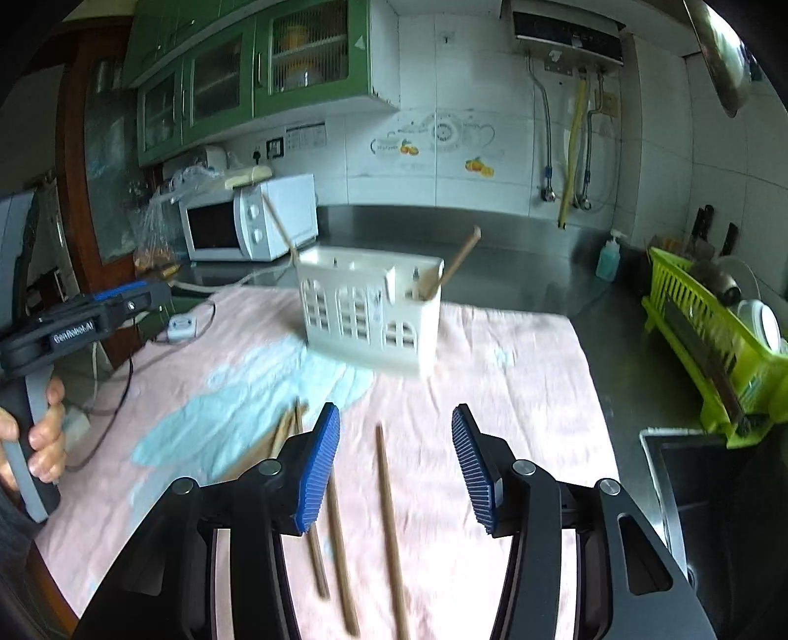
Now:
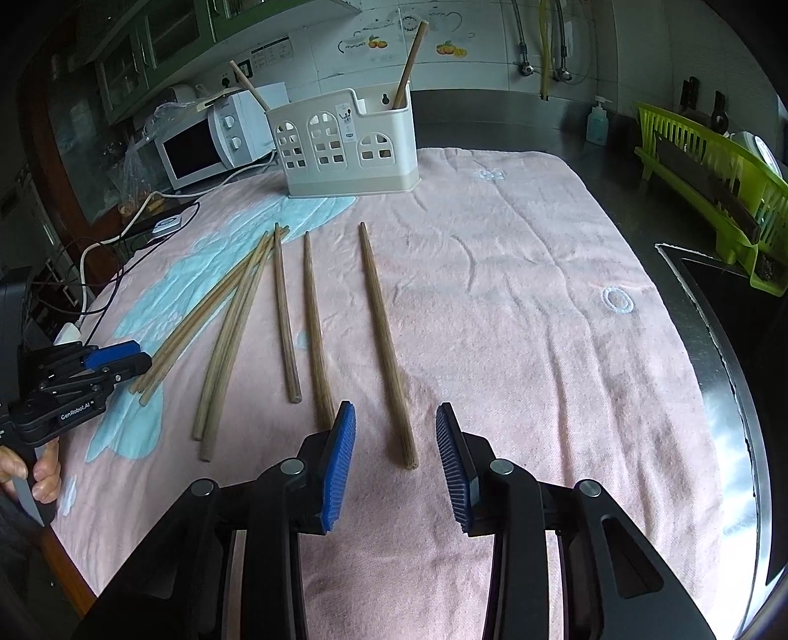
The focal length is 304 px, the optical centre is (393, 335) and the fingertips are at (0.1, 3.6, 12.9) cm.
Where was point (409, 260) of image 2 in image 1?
[419, 482]
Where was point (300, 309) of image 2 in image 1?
[324, 516]
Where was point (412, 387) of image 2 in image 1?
[412, 602]
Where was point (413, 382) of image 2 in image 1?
[414, 599]
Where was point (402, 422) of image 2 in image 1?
[403, 627]
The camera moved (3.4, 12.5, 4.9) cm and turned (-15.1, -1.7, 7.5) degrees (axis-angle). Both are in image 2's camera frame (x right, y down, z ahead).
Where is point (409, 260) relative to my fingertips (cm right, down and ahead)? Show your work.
In image 1: (419, 482)
Lens distortion: too large to triangulate
Depth by eye ≈ 24.5 cm
Right of the camera ≈ 1.3 cm
Down from the camera ≈ -6.2 cm
Offset = (right, down, depth) − fingertips = (1.3, -6.2, 24.5) − (0.1, 3.6, 12.9) = (1.2, -9.8, 11.6) cm
Between the fingers? no
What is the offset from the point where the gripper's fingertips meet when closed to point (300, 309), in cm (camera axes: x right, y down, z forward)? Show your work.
In image 1: (324, 516)
Lens distortion: too large to triangulate
Depth by eye ≈ 22.4 cm
Right of the camera ≈ -7.1 cm
Down from the camera ≈ -1.9 cm
Offset = (right, down, depth) − fingertips = (-7.1, -1.9, 22.4) − (0.1, 3.6, 12.9) = (-7.2, -5.5, 9.5) cm
Between the fingers? no
